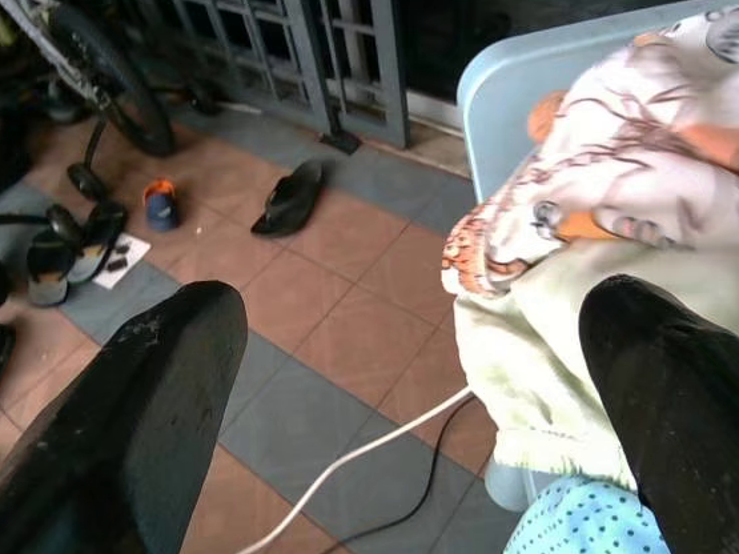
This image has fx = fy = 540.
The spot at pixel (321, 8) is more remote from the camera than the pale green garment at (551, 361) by 89 centimetres.
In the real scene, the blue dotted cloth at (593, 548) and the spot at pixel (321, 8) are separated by 113 centimetres, point to point.
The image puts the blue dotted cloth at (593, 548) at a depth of 21 centimetres.
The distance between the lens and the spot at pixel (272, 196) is 116 centimetres.
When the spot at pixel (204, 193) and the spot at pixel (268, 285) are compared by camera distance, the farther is the spot at pixel (204, 193).
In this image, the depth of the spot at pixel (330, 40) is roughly 115 centimetres.
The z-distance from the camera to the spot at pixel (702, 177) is 17 centimetres.
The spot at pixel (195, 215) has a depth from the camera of 124 centimetres.
